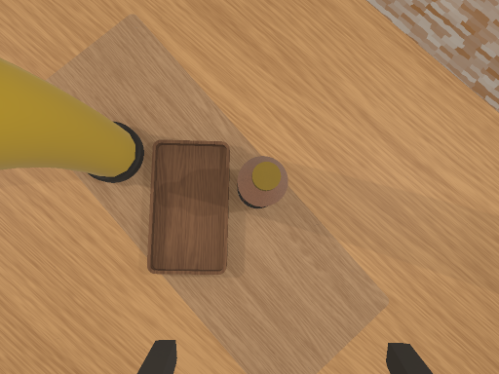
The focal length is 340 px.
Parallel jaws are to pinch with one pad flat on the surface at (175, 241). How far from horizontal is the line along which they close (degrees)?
90
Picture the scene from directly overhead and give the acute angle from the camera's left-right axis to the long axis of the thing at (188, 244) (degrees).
89
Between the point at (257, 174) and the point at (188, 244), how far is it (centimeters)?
20.2
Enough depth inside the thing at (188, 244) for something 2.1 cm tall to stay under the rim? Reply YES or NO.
NO
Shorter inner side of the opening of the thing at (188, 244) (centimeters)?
10.3
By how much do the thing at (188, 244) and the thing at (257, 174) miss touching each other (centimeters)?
1.2
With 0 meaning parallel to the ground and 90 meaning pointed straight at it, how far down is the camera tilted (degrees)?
84
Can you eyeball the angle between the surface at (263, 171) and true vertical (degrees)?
90
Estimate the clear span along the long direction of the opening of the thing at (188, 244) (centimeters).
18.4
